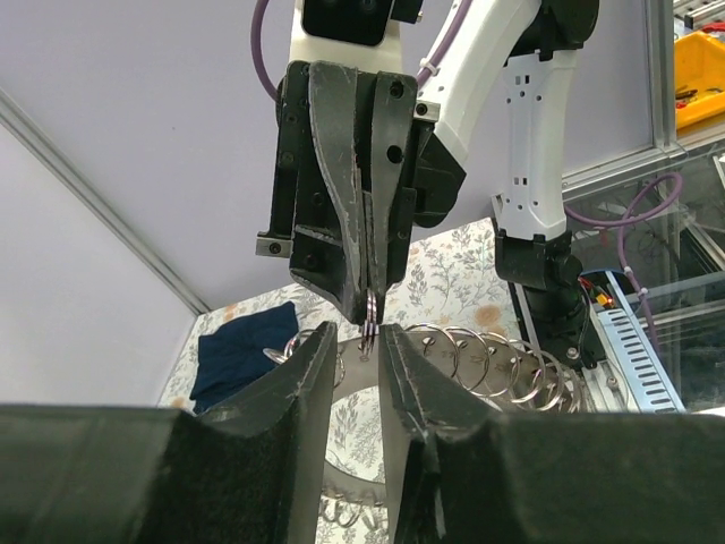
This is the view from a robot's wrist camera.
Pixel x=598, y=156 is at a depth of 78.0 cm.
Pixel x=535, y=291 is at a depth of 55.6 cm.
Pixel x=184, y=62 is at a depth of 72.0 cm.
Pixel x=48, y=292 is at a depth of 76.2 cm.
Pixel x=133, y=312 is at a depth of 91.6 cm.
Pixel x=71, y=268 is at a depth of 81.7 cm.
